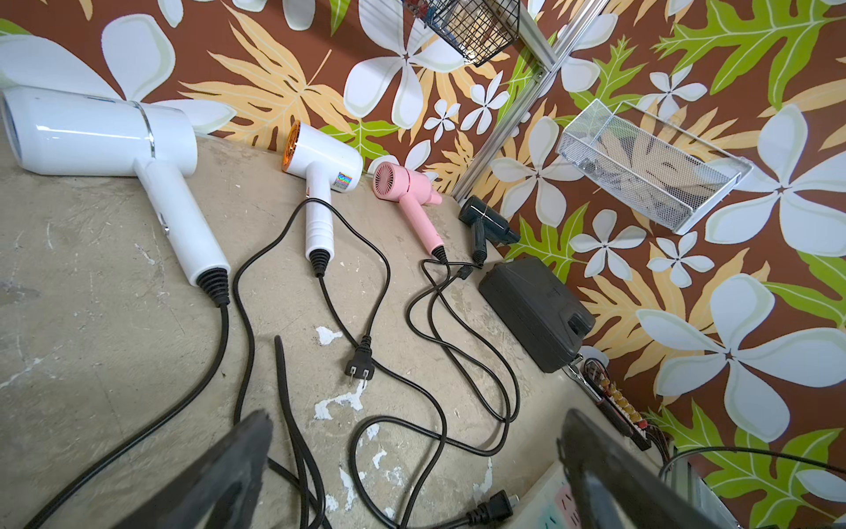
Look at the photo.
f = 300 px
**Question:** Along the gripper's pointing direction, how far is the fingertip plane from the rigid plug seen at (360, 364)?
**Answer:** approximately 15.5 centimetres

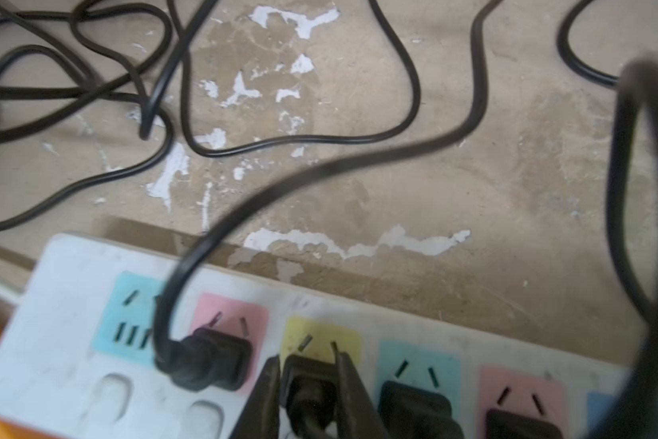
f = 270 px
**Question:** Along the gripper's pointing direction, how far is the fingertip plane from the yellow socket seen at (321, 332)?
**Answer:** approximately 2.1 centimetres

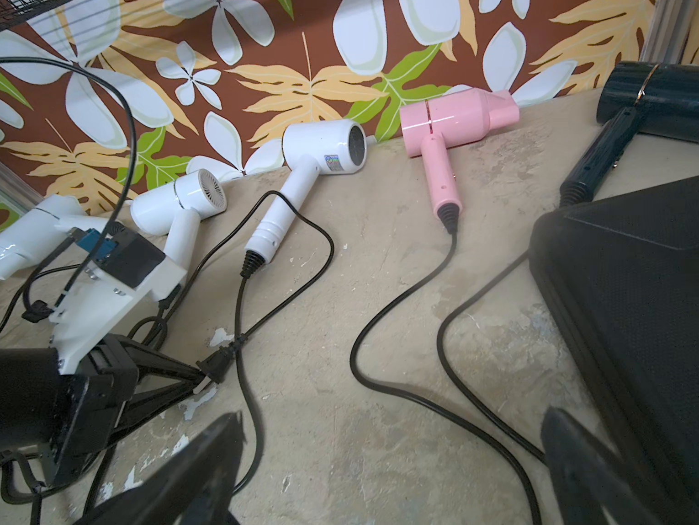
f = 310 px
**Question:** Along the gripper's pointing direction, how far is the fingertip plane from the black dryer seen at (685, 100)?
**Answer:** approximately 28.7 centimetres

